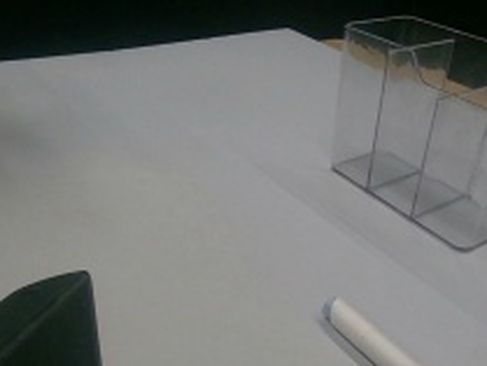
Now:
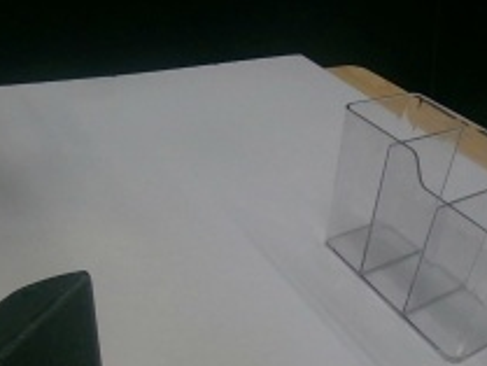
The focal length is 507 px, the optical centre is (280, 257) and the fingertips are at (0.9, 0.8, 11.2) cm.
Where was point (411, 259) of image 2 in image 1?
[412, 177]
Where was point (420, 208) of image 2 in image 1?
[420, 111]
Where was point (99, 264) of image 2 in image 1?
[120, 195]
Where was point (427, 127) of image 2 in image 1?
[422, 38]
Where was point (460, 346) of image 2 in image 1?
[467, 239]
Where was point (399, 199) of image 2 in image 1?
[399, 113]
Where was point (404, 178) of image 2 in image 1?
[404, 85]
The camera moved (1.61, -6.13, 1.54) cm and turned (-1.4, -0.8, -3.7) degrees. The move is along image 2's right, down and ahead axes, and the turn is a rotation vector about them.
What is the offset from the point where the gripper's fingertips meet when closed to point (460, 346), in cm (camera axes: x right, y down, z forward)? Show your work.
Same point in image 1: (467, 239)
Lens distortion: small
Corrected for the turn = (467, 239) rotated by (1.4, 0.8, 3.7) degrees = (476, 239)
Shift in y = 239 - 346 = -107 px
Pixels from centre = 239 - 257 = -18 px
Depth = (focal length · move down - pixels from centre · move ahead) / shift = (507 · (-6.13) - (-18) · 1.54) / (-107) = (-3107.91 - (-27.72)) / (-107) = -3080.19 / (-107) = 28.8 cm
Right of the camera = (x - centre x) · depth / focal length = (460 - 280) · 28.8 / 507 = 10.2 cm
Down from the camera = (y - centre y) · depth / focal length = (346 - 257) · 28.8 / 507 = 5.1 cm
From the fingertips = (right, down, depth) - fingertips = (10.2, 5.1, 28.8) - (0.9, 0.8, 11.2) = (9.3, 4.3, 17.6) cm
Between the fingers? no
